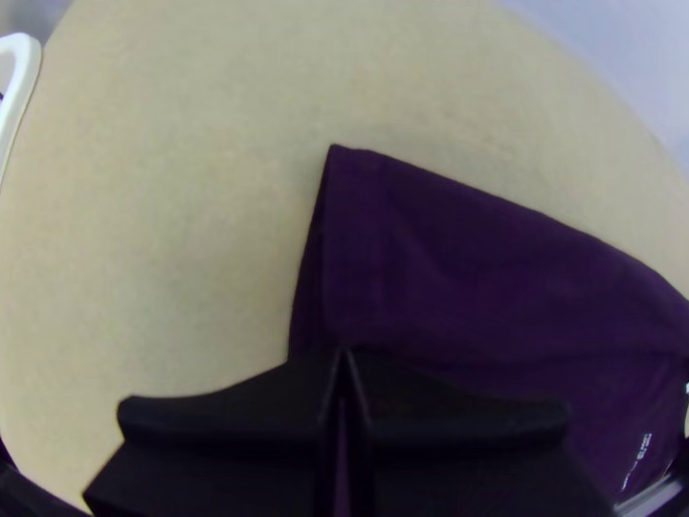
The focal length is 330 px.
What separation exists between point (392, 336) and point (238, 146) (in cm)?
11.9

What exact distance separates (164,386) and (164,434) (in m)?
0.127

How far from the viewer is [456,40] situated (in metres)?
0.181

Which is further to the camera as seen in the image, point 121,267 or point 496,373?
point 496,373

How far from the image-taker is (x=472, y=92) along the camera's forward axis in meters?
0.181

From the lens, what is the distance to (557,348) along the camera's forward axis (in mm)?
180

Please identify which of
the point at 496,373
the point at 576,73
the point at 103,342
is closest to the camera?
the point at 103,342

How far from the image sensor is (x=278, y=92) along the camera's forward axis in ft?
0.509

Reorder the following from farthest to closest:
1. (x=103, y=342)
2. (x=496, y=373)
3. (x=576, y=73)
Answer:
(x=576, y=73), (x=496, y=373), (x=103, y=342)

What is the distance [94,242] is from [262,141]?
10.2 cm

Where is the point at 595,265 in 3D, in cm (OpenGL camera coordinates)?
(18.0, -0.4, -18.7)

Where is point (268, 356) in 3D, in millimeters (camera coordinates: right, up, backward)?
(-36, -47, -150)

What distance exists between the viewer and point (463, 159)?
0.177m

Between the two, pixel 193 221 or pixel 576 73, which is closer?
pixel 193 221

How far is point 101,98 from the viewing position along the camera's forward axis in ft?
0.437

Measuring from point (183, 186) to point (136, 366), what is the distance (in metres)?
0.093

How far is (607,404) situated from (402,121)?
0.281m

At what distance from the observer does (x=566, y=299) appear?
18.0cm

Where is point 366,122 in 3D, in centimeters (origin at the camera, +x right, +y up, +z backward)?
(1.2, 7.2, -16.5)

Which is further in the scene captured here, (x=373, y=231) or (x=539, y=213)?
(x=539, y=213)

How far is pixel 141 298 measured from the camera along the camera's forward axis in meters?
0.138

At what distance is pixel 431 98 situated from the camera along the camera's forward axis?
174mm

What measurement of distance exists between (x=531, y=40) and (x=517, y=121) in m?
0.100
